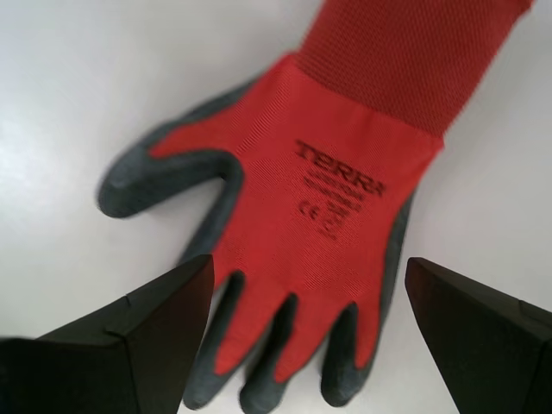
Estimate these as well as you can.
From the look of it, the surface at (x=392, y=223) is 15.1 centimetres from the camera.
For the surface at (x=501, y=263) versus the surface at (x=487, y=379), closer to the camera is the surface at (x=487, y=379).
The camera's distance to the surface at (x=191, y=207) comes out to 17.2 centimetres.
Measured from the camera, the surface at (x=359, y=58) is 12.7 centimetres away.
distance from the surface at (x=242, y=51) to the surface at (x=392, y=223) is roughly 10.8 centimetres
